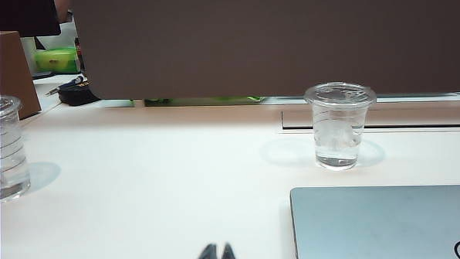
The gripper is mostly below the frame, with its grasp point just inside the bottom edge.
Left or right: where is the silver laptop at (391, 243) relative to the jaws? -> right
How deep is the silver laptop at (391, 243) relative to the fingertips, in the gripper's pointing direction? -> 16.6 centimetres
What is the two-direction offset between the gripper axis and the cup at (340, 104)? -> right by 11.8 centimetres, then down by 12.5 centimetres
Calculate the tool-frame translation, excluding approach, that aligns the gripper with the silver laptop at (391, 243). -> right by 13.6 centimetres, then down by 18.1 centimetres
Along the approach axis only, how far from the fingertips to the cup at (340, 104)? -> 34.0 centimetres
